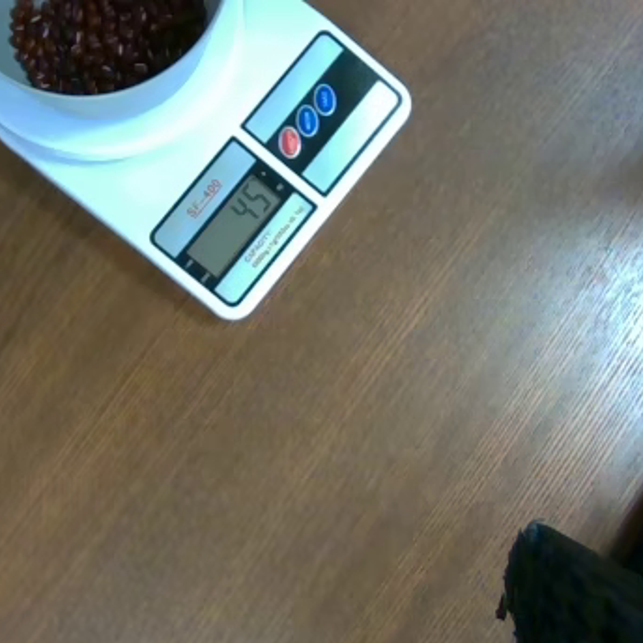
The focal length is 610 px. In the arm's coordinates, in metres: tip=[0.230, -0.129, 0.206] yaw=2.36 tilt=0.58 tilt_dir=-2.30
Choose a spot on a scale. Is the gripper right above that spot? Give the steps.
Scale: at (215, 174)
Going straight down, the gripper lands at: (246, 454)
Error right in the picture: about -0.016 m
Error up in the picture: about 0.138 m
Picture right, in the arm's axes = (cos(yaw), sin(yaw)) = (cos(2.36), sin(2.36)) = (-0.710, 0.704)
Picture up, in the arm's axes = (-sin(yaw), cos(yaw)) = (-0.704, -0.710)
Move = error right * picture right + error up * picture up = -0.016 * (-0.710, 0.704) + 0.138 * (-0.704, -0.710) = (-0.086, -0.109) m
New position = tip + move = (0.230, -0.129) + (-0.086, -0.109) = (0.144, -0.238) m
Length of the move = sqrt((-0.086)^2 + (-0.109)^2) = 0.139 m
Lined up (within 0.02 m)? 0.139 >= 0.02, so no
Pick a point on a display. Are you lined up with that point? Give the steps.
Display: at (253, 204)
Going straight down, the gripper lands at: (246, 454)
Error right in the picture: about 0.003 m
Error up in the picture: about 0.124 m
Picture right, in the arm's axes = (cos(yaw), sin(yaw)) = (cos(2.36), sin(2.36)) = (-0.710, 0.704)
Picture up, in the arm's axes = (-sin(yaw), cos(yaw)) = (-0.704, -0.710)
Move = error right * picture right + error up * picture up = 0.003 * (-0.710, 0.704) + 0.124 * (-0.704, -0.710) = (-0.089, -0.086) m
New position = tip + move = (0.230, -0.129) + (-0.089, -0.086) = (0.141, -0.215) m
Length of the move = sqrt((-0.089)^2 + (-0.086)^2) = 0.124 m
Lined up (within 0.02 m)? 0.124 >= 0.02, so no
